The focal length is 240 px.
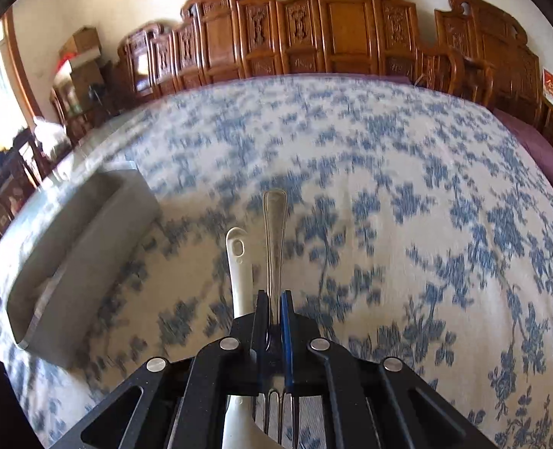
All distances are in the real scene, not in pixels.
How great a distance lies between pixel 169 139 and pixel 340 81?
397mm

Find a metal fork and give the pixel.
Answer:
[274, 227]

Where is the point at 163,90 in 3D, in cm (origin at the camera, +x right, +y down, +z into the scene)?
(-77.1, -94.0, 129.6)

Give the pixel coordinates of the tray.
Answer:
(66,258)

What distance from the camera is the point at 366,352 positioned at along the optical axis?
0.360 feet

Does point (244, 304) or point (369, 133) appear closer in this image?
point (244, 304)

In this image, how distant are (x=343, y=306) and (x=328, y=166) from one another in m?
0.144

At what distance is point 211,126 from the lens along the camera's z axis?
36.0 cm

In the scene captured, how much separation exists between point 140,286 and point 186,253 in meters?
0.048

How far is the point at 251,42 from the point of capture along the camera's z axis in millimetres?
978

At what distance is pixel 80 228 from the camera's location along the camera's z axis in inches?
8.56

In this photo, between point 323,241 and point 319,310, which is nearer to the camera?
point 319,310

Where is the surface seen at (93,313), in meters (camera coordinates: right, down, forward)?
(-0.156, 0.073, 0.144)

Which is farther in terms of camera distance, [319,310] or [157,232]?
[157,232]

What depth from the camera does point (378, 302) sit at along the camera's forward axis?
129 millimetres

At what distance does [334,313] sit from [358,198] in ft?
0.338

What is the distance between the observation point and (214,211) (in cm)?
20.8

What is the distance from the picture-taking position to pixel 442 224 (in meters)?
0.159

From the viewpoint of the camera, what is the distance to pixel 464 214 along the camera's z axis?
161mm

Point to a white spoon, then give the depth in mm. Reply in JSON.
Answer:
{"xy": [239, 266], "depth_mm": 142}
